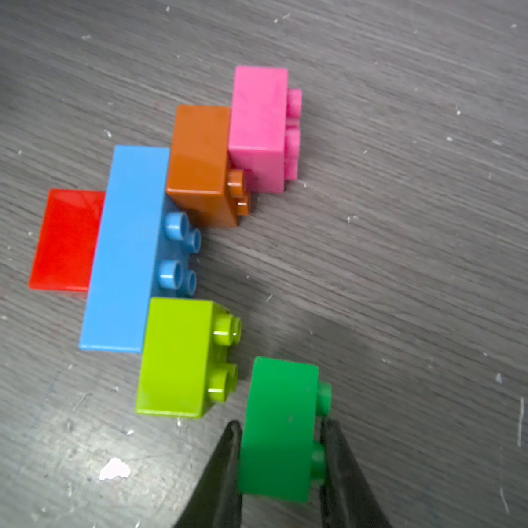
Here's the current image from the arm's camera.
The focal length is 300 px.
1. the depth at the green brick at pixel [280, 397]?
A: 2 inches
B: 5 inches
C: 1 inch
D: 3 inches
D
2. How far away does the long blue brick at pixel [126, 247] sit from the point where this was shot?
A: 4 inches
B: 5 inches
A
